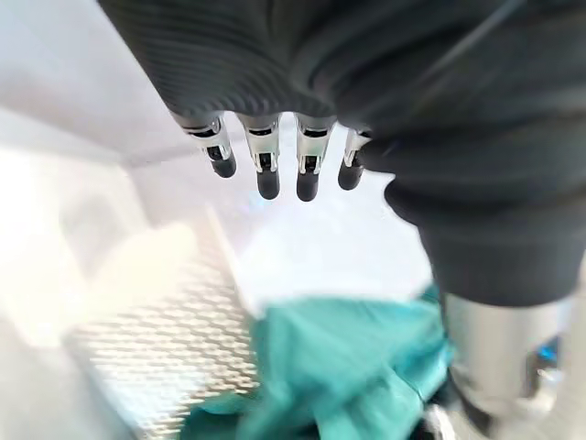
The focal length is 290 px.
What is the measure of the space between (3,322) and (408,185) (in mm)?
241

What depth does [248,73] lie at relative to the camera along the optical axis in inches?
2.82

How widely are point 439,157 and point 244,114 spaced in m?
0.058

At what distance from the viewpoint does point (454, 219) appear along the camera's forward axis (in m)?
0.080

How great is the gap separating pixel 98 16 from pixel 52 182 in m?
0.457

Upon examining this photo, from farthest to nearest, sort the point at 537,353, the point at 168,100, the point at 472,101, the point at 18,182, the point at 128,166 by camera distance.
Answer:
the point at 128,166 → the point at 18,182 → the point at 537,353 → the point at 168,100 → the point at 472,101

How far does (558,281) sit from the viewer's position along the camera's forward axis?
3.65 inches

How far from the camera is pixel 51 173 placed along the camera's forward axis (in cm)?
29.2

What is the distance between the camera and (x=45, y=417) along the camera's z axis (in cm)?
18.5

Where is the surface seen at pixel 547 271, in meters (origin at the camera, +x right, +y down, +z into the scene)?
(0.077, 0.011, 0.089)

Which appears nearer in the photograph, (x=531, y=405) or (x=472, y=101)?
(x=472, y=101)

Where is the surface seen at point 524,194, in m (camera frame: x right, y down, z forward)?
(0.053, -0.010, 0.068)

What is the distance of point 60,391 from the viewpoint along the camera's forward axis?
0.666ft

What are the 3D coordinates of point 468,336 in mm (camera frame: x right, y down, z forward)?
(75, 44, 128)

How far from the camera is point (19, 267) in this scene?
0.202 m

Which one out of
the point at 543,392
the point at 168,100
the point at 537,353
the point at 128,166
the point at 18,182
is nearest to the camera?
the point at 168,100

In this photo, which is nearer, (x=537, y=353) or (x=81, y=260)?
(x=537, y=353)

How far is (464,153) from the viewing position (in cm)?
6.3

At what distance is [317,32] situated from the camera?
5.6 centimetres

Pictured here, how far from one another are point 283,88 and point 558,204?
7.3cm

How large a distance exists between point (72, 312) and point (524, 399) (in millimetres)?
327

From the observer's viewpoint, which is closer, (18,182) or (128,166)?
(18,182)

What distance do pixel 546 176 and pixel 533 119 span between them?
0.047 ft
